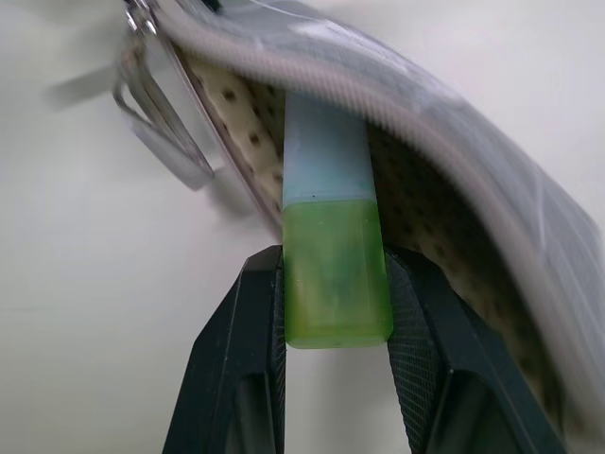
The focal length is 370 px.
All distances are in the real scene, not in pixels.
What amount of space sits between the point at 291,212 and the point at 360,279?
2.2 cm

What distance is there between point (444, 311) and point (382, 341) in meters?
0.02

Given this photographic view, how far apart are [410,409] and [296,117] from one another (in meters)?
0.07

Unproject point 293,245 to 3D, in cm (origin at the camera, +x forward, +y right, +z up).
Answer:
(8.6, -0.1, -0.4)

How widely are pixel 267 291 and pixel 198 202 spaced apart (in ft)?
0.30

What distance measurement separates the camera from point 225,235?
15.0 cm

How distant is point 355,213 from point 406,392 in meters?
0.04

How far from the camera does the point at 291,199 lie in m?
0.09

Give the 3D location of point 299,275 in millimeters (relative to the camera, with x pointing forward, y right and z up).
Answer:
(83, 0, -11)

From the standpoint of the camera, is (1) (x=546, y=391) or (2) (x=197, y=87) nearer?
(1) (x=546, y=391)

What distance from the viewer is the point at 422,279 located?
73 mm

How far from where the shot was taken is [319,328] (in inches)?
3.07

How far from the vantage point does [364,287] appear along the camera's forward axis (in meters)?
0.08

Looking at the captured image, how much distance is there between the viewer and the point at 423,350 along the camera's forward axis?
0.211 feet

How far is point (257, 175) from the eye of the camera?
104mm

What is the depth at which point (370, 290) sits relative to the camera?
81 millimetres

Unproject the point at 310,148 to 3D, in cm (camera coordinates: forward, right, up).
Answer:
(9.2, 0.3, 1.9)

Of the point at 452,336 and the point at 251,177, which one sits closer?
the point at 452,336

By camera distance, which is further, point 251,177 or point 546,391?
point 251,177

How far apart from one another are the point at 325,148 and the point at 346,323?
0.04m

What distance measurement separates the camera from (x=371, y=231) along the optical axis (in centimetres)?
8.5
